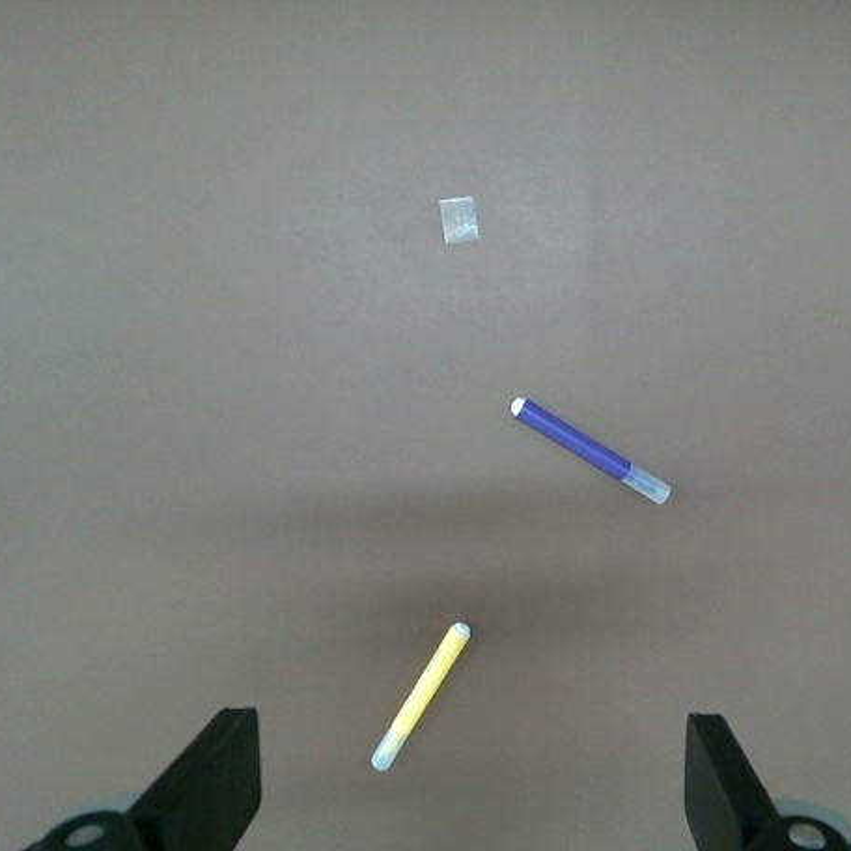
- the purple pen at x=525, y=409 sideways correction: right by 0.5 in
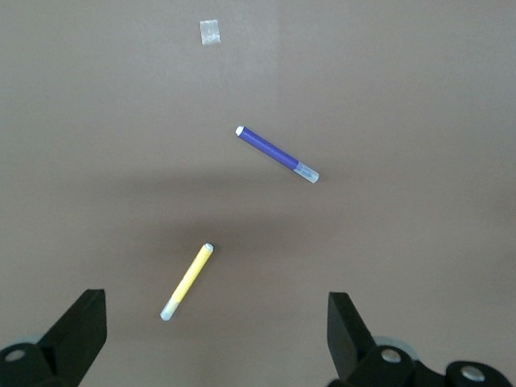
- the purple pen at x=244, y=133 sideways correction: right by 0.5 in
